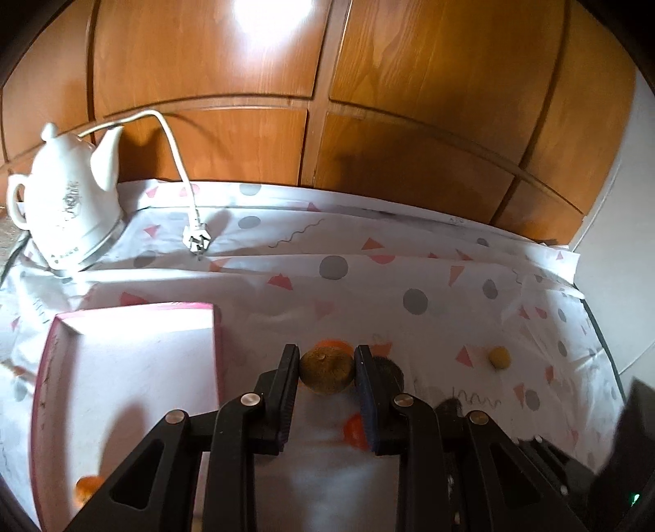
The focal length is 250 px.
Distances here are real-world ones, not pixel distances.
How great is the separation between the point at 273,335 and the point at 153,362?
11.1cm

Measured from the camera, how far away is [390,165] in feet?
1.145

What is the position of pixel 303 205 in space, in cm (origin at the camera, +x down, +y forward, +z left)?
(-11.7, 35.4, 3.2)

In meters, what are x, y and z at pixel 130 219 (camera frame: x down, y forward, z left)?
(-0.099, 0.288, 0.295)

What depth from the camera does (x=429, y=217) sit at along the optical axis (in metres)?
0.394

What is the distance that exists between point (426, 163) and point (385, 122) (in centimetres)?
9.7

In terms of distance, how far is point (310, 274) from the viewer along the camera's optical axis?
0.267 m

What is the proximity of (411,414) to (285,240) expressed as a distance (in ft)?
0.877

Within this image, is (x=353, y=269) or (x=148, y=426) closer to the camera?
(x=148, y=426)

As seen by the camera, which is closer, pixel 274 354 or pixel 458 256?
pixel 274 354

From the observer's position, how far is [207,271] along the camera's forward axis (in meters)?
0.241

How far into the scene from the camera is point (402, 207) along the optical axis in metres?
0.383

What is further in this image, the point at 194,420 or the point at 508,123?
the point at 508,123

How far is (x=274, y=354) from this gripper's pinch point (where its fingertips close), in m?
0.087

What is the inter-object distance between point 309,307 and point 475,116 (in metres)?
0.384

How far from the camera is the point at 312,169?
0.356m

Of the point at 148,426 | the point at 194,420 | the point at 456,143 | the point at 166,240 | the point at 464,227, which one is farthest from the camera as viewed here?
the point at 464,227

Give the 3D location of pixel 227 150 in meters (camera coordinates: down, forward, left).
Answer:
(-0.198, 0.310, 0.144)

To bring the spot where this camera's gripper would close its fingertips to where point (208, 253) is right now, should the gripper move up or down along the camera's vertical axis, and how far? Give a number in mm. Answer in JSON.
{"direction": "up", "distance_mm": 71}

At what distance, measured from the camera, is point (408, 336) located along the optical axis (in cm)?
24.6

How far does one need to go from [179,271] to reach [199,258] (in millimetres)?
39

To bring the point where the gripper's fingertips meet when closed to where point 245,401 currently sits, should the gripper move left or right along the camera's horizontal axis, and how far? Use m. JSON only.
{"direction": "left", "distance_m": 0.026}

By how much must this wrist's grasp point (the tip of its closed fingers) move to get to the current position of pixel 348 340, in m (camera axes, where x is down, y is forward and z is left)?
(0.017, 0.100, -0.021)

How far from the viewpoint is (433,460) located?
0.047 meters

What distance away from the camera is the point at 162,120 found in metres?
0.199

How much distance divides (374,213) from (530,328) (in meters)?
0.316

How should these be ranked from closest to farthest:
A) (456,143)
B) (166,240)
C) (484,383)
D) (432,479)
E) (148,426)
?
(432,479) < (148,426) < (484,383) < (166,240) < (456,143)
